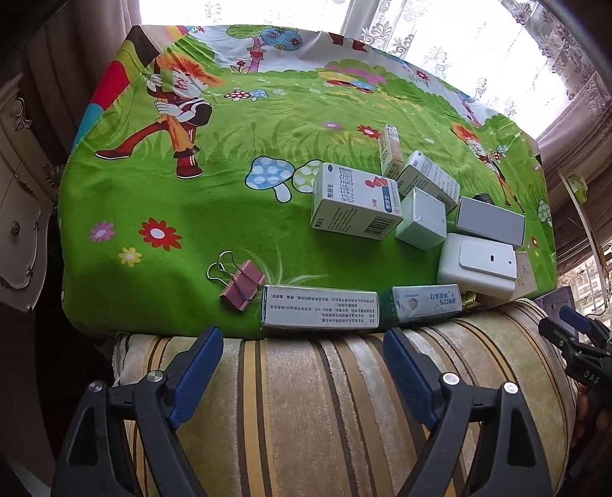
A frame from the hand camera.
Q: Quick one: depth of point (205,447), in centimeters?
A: That's 8.1 centimeters.
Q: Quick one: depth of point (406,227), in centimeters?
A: That's 19.6 centimeters.
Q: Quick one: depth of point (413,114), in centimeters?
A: That's 35.4 centimeters.
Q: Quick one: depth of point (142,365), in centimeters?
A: That's 12.0 centimeters.
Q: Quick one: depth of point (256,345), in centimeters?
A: That's 13.9 centimeters.
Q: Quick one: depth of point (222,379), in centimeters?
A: That's 11.3 centimeters.
